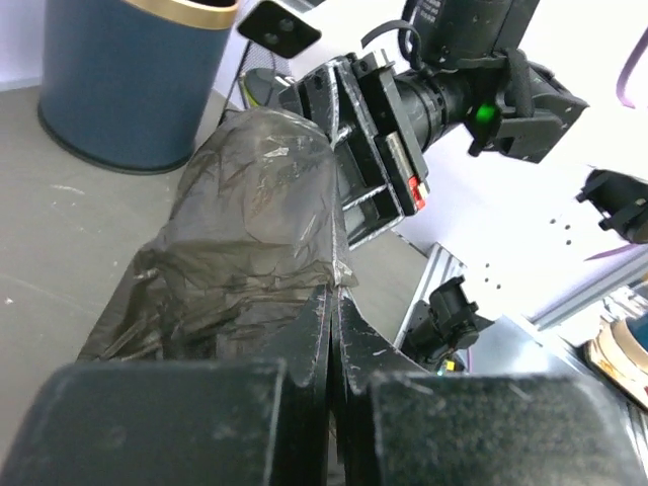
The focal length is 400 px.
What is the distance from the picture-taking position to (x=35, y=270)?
1.455ft

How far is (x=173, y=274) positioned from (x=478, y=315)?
469 mm

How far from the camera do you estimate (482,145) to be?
0.978ft

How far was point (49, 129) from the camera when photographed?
1.860 ft

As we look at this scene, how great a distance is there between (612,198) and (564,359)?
551 mm

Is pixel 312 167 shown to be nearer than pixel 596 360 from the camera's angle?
Yes

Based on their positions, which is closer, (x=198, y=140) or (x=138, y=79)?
(x=138, y=79)

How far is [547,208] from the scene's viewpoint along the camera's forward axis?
0.78 metres

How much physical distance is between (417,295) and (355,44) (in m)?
0.50

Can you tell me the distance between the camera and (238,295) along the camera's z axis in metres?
0.18

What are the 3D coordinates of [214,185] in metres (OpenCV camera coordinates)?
(-0.059, -0.029, 0.201)

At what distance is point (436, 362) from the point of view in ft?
2.06

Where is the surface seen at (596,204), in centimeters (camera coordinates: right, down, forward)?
(32.1, -4.8, 46.9)

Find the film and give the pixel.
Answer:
[253, 233]

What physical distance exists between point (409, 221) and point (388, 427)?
2.950ft

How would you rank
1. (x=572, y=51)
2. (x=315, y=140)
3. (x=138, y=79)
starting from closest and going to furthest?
(x=315, y=140) → (x=138, y=79) → (x=572, y=51)

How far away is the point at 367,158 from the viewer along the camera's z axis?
232 mm

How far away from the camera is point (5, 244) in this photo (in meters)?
0.45
